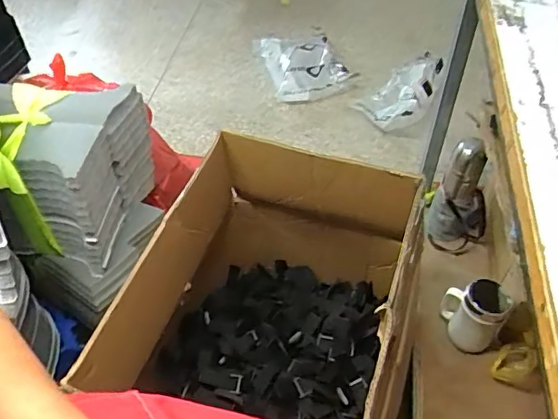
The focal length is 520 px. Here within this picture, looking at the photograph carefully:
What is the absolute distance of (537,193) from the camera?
433mm

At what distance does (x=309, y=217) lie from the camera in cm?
96.2

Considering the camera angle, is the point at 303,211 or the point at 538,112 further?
the point at 303,211

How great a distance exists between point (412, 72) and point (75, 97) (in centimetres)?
117.1

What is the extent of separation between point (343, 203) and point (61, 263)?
49.6 centimetres

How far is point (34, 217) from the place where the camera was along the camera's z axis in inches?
32.64

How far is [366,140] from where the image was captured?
1.610m

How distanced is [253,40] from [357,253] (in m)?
1.119

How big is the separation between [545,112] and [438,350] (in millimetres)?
603

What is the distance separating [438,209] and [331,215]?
0.885 feet

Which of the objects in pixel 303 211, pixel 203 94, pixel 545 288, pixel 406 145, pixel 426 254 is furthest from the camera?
pixel 203 94

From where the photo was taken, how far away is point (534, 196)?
0.432 metres

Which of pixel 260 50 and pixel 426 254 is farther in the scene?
pixel 260 50

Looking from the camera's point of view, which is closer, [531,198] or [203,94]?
[531,198]

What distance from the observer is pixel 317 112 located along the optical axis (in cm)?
167.2

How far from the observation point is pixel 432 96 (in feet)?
5.019

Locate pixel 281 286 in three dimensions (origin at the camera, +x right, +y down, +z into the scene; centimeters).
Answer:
(0.5, 16.2, 110.6)

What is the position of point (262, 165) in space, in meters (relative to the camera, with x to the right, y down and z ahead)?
(-0.027, -0.073, 0.869)

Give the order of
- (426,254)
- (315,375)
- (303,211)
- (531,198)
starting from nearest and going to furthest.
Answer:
(531,198) < (315,375) < (303,211) < (426,254)

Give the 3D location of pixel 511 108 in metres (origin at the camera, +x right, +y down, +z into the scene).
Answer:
(0.226, -0.098, 0.507)

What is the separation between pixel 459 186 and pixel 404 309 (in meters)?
0.345

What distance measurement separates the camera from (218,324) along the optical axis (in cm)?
94.0

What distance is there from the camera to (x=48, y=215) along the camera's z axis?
83.4 cm
